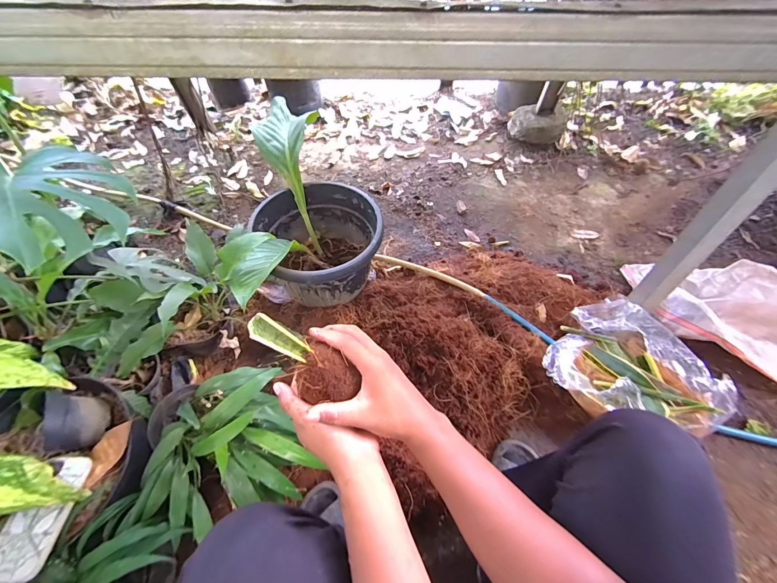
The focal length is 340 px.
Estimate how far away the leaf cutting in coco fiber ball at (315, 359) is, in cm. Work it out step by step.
Edge pixels: (259, 312), (343, 400)
Physical size ≈ 12.7 cm
Apparent size = √((343 − 259)² + (400 − 312)²) = 122 px
Depth = focal length × physical size / apparent size = 340 × 12.7 / 122 = 35.4 cm
